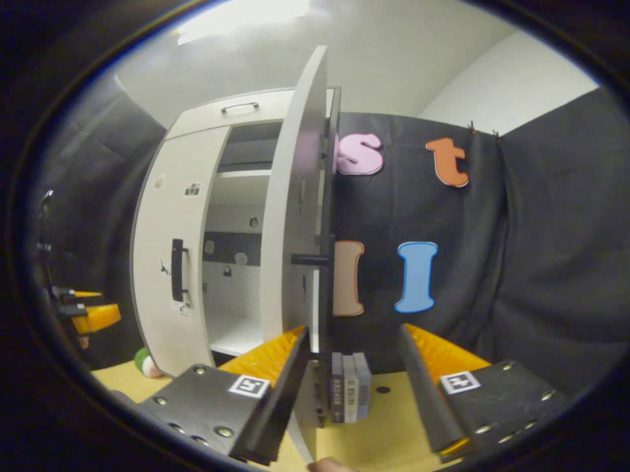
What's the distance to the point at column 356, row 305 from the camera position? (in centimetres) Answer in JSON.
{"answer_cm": 68.5}
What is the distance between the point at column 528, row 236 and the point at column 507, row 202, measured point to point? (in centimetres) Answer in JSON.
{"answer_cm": 19.4}
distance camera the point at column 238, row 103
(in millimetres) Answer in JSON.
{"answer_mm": 431}
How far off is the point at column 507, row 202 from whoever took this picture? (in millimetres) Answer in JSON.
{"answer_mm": 571}
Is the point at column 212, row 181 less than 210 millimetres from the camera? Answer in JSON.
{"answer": false}
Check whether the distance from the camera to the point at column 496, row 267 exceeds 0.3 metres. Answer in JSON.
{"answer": true}
